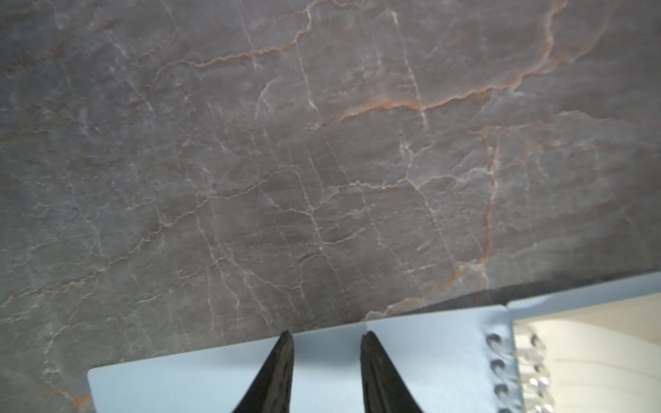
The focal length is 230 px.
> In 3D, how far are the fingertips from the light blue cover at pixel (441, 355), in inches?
1.8
